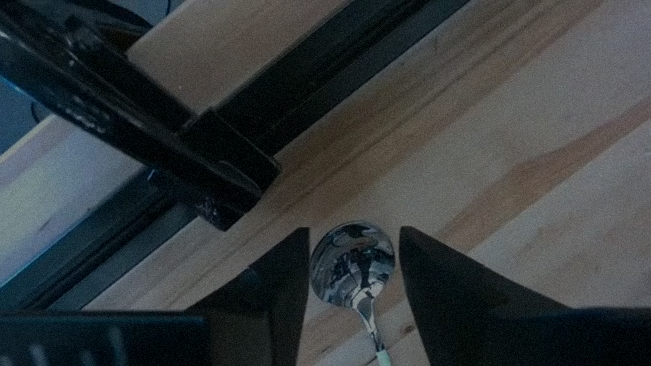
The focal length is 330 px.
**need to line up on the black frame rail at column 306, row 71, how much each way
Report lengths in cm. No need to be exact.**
2 to the left / 5 up

